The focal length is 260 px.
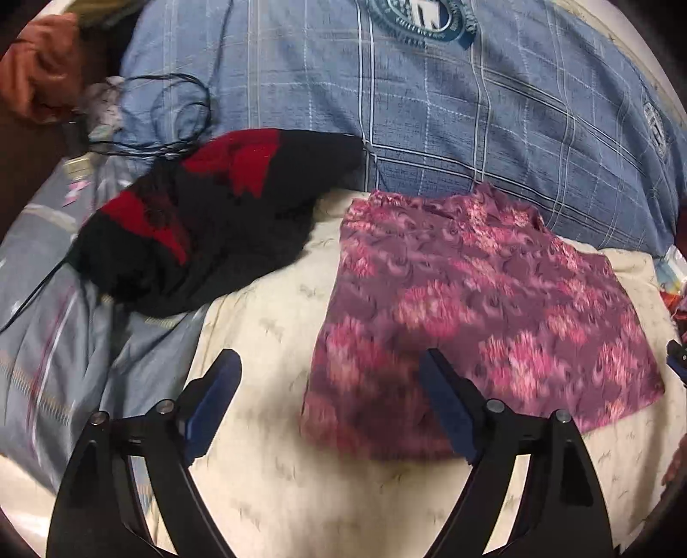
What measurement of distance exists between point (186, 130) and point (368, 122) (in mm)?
240

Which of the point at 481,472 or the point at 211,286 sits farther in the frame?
the point at 211,286

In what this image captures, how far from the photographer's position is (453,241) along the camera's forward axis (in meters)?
0.285

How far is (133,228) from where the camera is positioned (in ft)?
0.783

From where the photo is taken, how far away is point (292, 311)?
25.6 cm

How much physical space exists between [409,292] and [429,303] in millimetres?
21

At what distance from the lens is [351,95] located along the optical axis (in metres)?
0.243

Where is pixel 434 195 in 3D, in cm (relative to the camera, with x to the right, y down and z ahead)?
(12.7, -10.9, 30.0)

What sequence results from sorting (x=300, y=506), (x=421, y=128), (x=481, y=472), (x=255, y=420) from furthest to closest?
(x=421, y=128) → (x=255, y=420) → (x=300, y=506) → (x=481, y=472)

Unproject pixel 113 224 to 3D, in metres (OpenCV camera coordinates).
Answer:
(-0.262, -0.070, 0.227)

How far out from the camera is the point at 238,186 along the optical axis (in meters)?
0.261

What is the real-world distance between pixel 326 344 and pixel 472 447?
163 mm

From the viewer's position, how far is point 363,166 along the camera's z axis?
29.4 centimetres

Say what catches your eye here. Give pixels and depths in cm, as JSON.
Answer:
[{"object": "black-and-red garment", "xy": [206, 215], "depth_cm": 25.4}, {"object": "purple-pink floral garment", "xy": [481, 318], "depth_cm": 20.9}]

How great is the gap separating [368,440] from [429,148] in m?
0.306

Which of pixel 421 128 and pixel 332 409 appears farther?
pixel 421 128

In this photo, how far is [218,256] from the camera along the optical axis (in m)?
0.262

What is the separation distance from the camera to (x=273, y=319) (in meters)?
0.253
